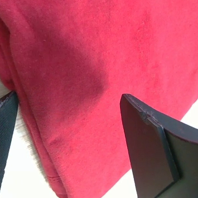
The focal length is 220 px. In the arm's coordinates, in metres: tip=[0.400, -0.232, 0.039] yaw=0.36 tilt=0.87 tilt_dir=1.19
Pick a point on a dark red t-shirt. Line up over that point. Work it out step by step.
Dark red t-shirt: pixel (108, 35)
Where the gripper would land: (70, 96)
Error right in the image ~ 0.030 m
Error up in the image ~ 0.039 m
Image right, in the arm's axes = (cos(yaw), sin(yaw)) = (cos(0.36), sin(0.36)) = (0.936, 0.352)
Image up, in the arm's axes = (-sin(yaw), cos(yaw)) = (-0.352, 0.936)
Move = error right * image right + error up * image up = 0.030 * (0.936, 0.352) + 0.039 * (-0.352, 0.936) = (0.014, 0.047) m
Goal = tip + move = (0.400, -0.232) + (0.014, 0.047) = (0.414, -0.185) m
Length of the move = sqrt(0.014**2 + 0.047**2) = 0.049 m
Lined up before moving (within 0.02 m)? 0.049 >= 0.02, so no
